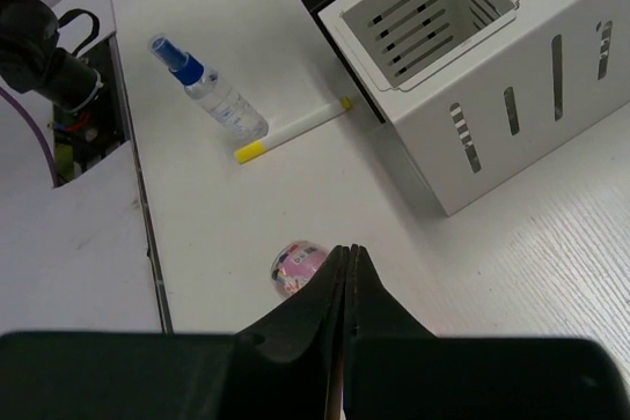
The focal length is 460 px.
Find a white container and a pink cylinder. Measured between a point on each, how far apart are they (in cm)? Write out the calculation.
White container: pixel (543, 97), depth ≈ 26.7 cm
Pink cylinder: pixel (295, 267), depth ≈ 31.3 cm
Gap in the image plane ≈ 18.7 cm
Depth gap = 31.3 − 26.7 = 4.6 cm
Straight-line distance = √(gap in the image plane² + depth gap²) = √(18.7² + 4.6²) = 19.3 cm
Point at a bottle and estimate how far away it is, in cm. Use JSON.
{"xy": [214, 93], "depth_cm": 38.1}
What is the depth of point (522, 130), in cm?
28.5
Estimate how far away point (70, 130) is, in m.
0.564
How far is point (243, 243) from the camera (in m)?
0.399
